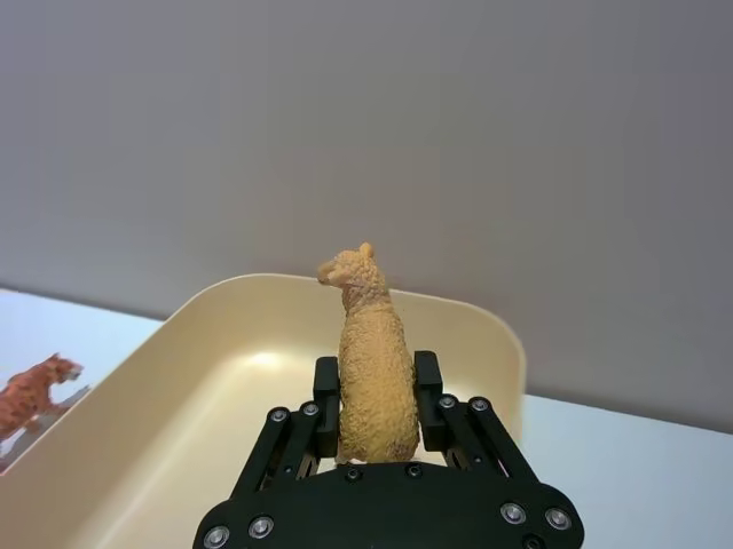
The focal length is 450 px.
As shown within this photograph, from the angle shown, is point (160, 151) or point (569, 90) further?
point (160, 151)

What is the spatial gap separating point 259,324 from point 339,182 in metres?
0.147

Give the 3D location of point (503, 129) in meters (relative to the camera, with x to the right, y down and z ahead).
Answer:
(0.078, -0.084, 0.259)

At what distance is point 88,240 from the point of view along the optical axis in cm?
42.9

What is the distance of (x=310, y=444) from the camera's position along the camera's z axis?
0.143m

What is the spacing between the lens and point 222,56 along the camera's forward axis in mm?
286

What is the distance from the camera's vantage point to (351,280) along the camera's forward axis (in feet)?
0.594

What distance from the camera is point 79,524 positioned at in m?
0.270

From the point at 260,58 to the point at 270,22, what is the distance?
0.023 meters

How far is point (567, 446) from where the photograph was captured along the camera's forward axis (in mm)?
317

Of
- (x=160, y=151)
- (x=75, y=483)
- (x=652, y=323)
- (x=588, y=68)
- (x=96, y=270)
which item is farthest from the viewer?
(x=96, y=270)

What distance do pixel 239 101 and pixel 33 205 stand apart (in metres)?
0.267

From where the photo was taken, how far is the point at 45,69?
0.332 metres

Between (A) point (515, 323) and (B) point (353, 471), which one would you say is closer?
(B) point (353, 471)

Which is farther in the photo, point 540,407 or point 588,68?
point 540,407

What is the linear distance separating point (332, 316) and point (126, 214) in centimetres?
20.7

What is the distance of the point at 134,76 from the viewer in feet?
1.028

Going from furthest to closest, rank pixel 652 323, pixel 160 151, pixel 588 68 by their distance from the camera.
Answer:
pixel 160 151, pixel 652 323, pixel 588 68

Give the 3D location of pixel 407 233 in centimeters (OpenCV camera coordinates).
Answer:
(2.7, -2.9, 31.7)

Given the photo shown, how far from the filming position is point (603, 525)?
27.5 cm

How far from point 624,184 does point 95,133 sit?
0.380 m

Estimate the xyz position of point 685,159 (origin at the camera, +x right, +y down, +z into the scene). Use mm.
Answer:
(170, -62, 239)
